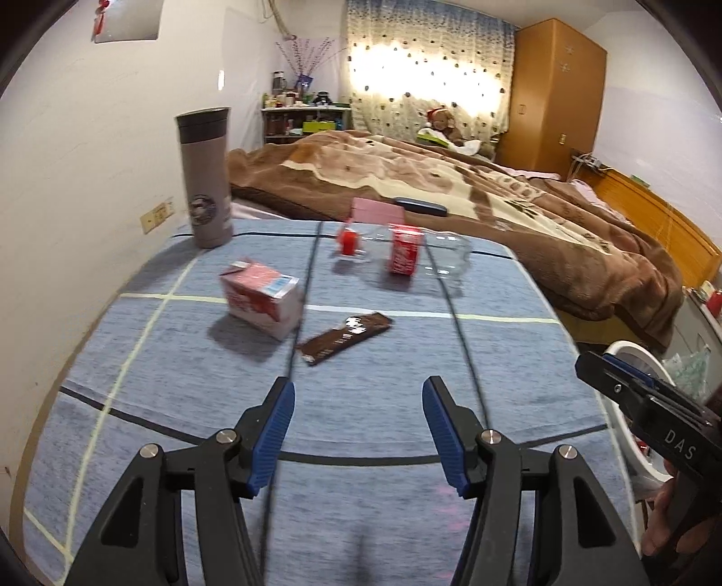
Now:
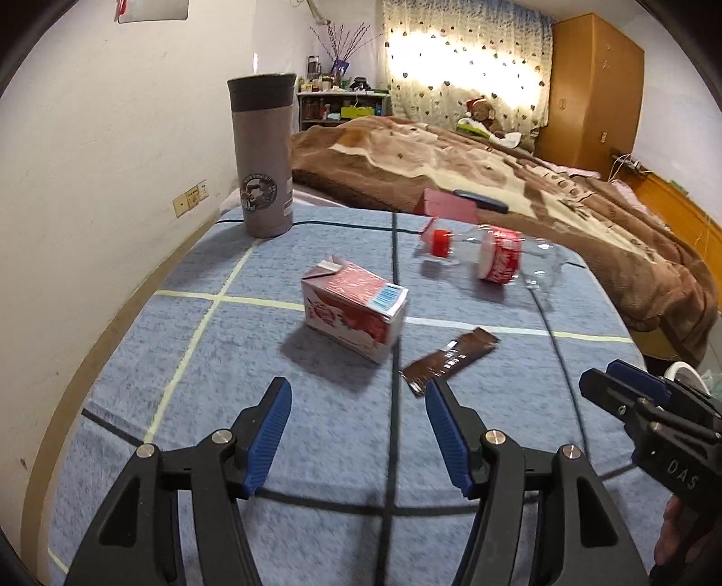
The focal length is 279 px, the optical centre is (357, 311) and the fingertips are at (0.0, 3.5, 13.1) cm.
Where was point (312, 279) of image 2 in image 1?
[226, 275]
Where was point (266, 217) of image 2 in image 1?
[208, 231]
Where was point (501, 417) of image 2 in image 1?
[388, 385]
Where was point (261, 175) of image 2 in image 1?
[203, 195]
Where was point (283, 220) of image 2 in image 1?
[223, 232]
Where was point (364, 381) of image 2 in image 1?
[267, 354]
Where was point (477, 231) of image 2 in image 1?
[384, 230]
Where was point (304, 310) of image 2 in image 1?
[227, 302]
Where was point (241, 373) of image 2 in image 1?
[177, 350]
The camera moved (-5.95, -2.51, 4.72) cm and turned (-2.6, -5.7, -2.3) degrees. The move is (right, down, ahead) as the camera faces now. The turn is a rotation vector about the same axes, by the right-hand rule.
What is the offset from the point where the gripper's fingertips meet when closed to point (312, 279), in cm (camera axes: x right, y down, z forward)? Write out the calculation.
In image 1: (226, 275)
Lens distortion: too large to triangulate
Depth by eye ≈ 18.6 cm
Right of the camera = (x - centre x) · depth / focal length = (312 - 357) · 18.6 / 279 = -3.0 cm
Down from the camera = (y - centre y) · depth / focal length = (279 - 311) · 18.6 / 279 = -2.1 cm
From the fingertips = (right, down, depth) - fingertips = (-3.0, -2.1, 18.6) - (0.0, 3.5, 13.1) = (-3.0, -5.6, 5.5) cm
Would closing now pinch that exact spot? no
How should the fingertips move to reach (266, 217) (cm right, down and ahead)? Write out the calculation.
In image 1: (208, 231)
Lens distortion: too large to triangulate
Depth by eye ≈ 30.2 cm
Right of the camera ≈ -10.7 cm
Down from the camera ≈ -11.0 cm
From the fingertips = (right, down, depth) - fingertips = (-10.7, -11.0, 30.2) - (0.0, 3.5, 13.1) = (-10.7, -14.5, 17.1) cm
Would closing now pinch that exact spot? no
